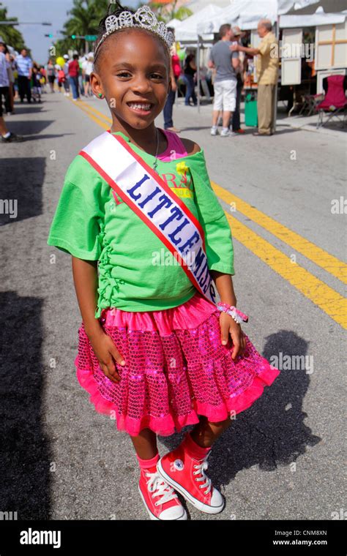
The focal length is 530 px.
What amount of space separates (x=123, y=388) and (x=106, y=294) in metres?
0.31

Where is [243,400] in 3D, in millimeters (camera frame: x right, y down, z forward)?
(231, 405, 1756)

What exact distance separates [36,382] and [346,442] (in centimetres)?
148

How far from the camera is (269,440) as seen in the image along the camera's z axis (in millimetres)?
2236

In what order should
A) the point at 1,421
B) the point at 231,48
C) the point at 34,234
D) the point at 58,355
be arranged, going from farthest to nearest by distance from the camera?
the point at 231,48 → the point at 34,234 → the point at 58,355 → the point at 1,421

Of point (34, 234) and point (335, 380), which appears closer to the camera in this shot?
point (335, 380)

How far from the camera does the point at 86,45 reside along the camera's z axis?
211ft

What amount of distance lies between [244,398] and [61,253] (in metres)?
3.06

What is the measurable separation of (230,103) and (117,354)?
9314 millimetres

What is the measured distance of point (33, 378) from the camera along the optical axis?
8.82 ft

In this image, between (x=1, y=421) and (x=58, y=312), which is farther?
(x=58, y=312)

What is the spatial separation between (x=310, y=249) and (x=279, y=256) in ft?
0.90

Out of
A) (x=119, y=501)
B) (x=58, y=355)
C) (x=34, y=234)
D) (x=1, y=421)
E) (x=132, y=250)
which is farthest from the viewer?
(x=34, y=234)

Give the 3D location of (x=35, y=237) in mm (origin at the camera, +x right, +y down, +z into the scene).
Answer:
(-1269, -374, 4887)

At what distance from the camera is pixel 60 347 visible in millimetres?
2975

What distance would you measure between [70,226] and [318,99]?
11.0 m

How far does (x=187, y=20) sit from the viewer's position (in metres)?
17.0

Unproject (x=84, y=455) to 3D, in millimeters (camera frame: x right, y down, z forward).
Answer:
(-364, 726, 2174)

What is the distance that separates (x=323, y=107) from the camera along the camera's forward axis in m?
10.2

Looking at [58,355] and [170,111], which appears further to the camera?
[170,111]

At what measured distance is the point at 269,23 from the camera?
945 cm

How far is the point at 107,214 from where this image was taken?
5.35 feet

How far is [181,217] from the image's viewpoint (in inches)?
66.5
